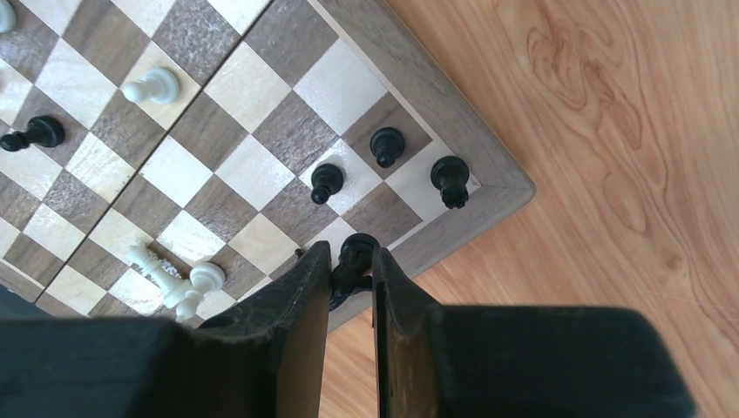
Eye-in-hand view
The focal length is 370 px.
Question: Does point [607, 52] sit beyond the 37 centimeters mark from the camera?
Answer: Nope

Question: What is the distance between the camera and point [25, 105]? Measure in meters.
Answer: ~0.182 meters

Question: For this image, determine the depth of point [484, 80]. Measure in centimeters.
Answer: ~18.0 centimeters

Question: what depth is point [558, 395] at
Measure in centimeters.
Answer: ~3.0 centimeters

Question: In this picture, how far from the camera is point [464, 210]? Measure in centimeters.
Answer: ~18.6 centimeters

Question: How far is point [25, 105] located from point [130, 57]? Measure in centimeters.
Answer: ~6.6 centimeters

